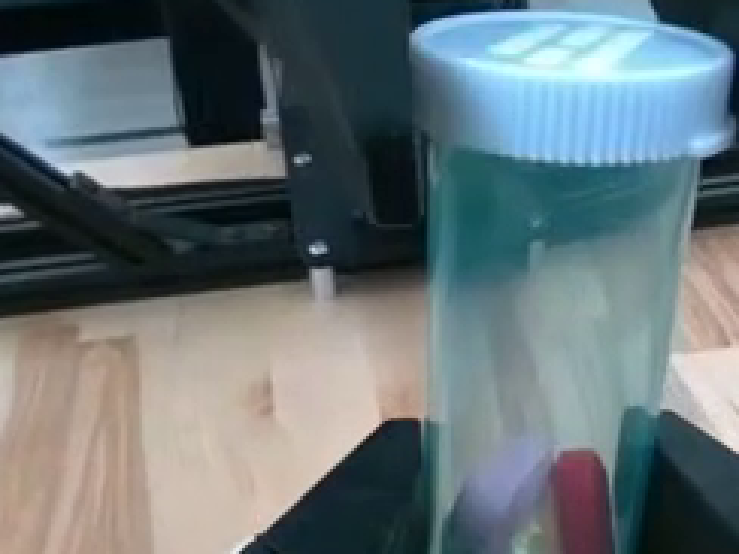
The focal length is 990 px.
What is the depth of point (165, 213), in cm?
52.6
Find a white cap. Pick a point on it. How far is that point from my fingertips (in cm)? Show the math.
Where the fingertips would meet: pixel (520, 460), depth ≈ 10.9 cm
White cap: pixel (576, 89), depth ≈ 7.1 cm
Forward = object depth - fingertip depth = 7.1 - 10.9 = -3.8 cm
Right of the fingertips ≈ 0.0 cm
Down from the fingertips ≈ -3.3 cm
Total distance = √(forward² + right² + down²) = √((-3.8)² + 0.0² + (-3.3)²) = 5.0 cm
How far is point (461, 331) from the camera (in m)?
0.09
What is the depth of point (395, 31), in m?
0.08
